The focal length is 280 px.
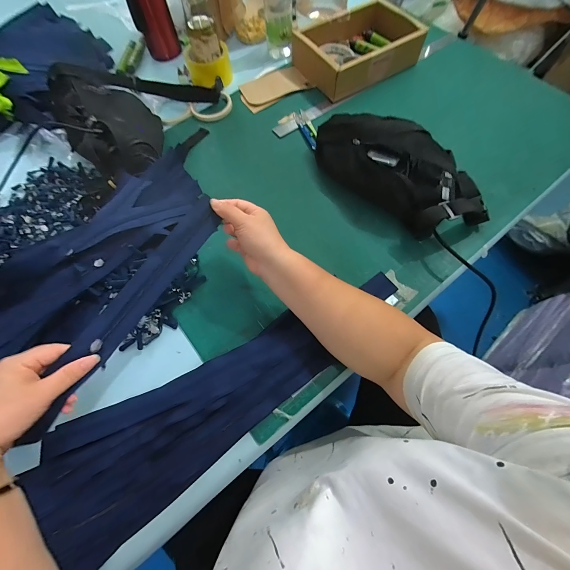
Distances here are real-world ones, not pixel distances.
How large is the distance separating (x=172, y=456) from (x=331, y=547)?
0.726 feet

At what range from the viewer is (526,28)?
3.563 ft

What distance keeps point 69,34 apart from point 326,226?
0.726 metres

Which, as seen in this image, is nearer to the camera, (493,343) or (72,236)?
(72,236)

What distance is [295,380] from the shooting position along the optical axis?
0.387 m

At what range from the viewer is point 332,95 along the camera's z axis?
59.1cm

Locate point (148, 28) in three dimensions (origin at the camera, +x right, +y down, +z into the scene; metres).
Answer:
(-0.308, -0.579, 0.632)

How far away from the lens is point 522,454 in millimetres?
202

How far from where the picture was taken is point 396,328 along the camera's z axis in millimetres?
335

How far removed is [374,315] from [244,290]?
0.208 meters

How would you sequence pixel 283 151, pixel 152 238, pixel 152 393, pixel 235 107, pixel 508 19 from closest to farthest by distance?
pixel 152 393, pixel 152 238, pixel 283 151, pixel 235 107, pixel 508 19

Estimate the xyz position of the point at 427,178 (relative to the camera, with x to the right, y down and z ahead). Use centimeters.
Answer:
(22.7, -17.0, 44.6)

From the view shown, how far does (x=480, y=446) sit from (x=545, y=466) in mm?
42

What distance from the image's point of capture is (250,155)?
1.844ft

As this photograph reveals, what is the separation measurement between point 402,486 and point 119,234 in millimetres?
475

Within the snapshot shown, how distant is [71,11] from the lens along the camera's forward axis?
0.776 meters

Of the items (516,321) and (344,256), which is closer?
(344,256)

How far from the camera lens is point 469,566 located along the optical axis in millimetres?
168

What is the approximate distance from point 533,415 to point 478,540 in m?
0.103

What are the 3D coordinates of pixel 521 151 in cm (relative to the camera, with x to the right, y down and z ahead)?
(46.7, -26.3, 55.1)

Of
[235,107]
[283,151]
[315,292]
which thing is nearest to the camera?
[315,292]

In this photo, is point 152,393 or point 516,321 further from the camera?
point 516,321

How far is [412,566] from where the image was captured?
19.3 cm
